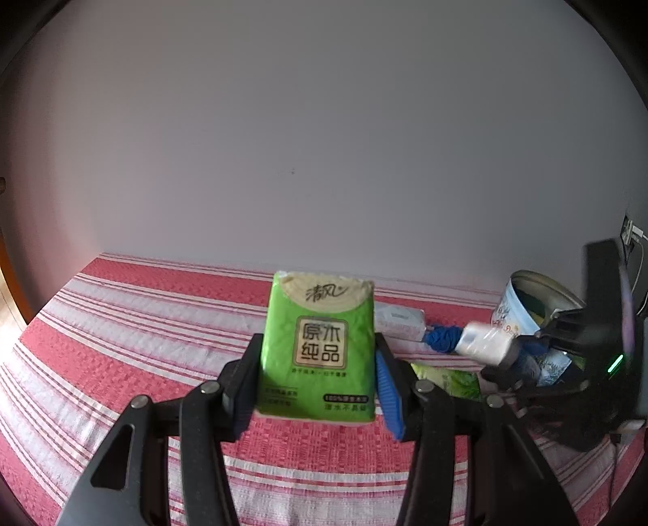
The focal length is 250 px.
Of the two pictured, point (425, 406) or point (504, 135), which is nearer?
point (425, 406)

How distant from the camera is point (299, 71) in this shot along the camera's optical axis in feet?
0.781

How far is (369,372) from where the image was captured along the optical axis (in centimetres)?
9.9

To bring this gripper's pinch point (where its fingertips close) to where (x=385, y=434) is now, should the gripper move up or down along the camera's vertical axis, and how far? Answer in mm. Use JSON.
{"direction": "down", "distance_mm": 115}

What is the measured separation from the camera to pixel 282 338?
0.337 feet

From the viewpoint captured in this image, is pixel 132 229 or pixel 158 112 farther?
pixel 132 229

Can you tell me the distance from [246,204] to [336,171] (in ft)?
0.432

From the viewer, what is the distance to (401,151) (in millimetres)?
289

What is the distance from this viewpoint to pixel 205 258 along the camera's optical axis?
0.386 meters

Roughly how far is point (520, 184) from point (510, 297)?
0.182 m

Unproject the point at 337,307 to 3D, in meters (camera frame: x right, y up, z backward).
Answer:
(0.008, -0.016, -0.111)

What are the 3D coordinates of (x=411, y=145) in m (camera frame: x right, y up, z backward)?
(0.121, 0.165, -0.283)

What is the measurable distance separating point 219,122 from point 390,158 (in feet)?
0.756

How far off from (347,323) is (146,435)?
0.090 metres

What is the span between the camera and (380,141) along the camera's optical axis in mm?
284

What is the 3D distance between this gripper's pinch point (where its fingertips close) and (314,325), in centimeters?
2.7

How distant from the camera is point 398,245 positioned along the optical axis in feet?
1.185

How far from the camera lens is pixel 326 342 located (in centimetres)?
10.3

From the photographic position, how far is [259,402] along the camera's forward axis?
0.090 m

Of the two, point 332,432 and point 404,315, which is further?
point 404,315

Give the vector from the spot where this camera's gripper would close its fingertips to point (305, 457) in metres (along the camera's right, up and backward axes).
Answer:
(-0.011, -0.120, -0.036)

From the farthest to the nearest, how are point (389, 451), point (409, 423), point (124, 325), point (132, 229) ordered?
point (132, 229), point (124, 325), point (389, 451), point (409, 423)

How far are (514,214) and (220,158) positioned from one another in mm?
461

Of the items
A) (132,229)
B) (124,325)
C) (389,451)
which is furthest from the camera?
(132,229)

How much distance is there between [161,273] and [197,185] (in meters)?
0.155

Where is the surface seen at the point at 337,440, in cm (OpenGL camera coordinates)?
(1.6, -14.7, -18.3)

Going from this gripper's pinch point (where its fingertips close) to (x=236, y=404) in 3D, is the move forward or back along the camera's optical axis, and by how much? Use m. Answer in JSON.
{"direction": "back", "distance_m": 0.058}
